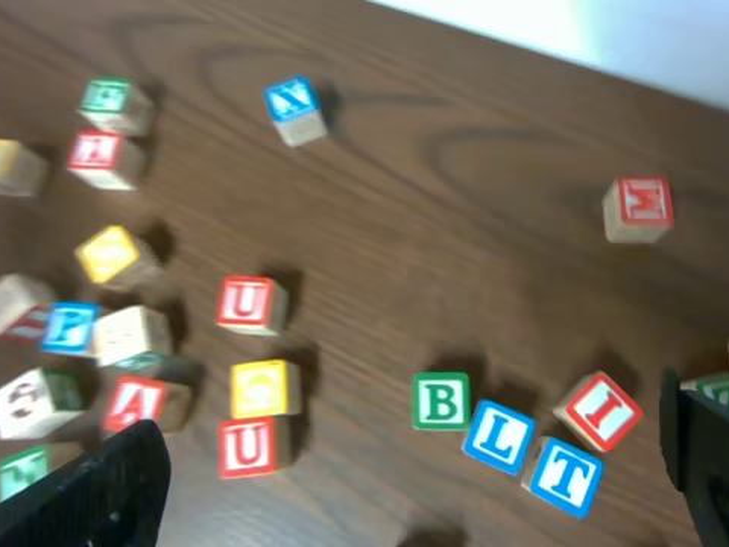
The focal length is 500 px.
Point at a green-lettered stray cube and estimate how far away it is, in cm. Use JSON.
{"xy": [442, 388], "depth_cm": 26.8}
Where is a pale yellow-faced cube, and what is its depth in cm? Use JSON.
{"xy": [3, 166], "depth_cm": 33.8}
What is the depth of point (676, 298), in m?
0.303
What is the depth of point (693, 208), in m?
0.322
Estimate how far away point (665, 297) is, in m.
0.303
